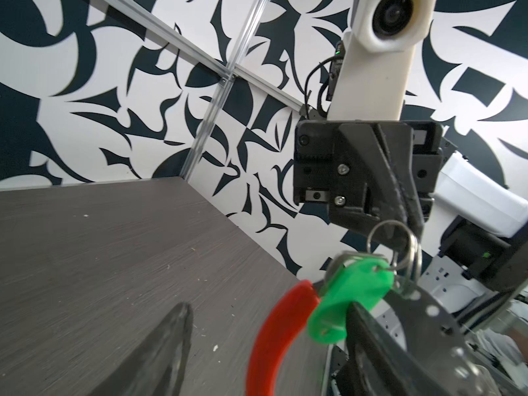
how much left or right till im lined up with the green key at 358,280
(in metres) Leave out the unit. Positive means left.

-0.036

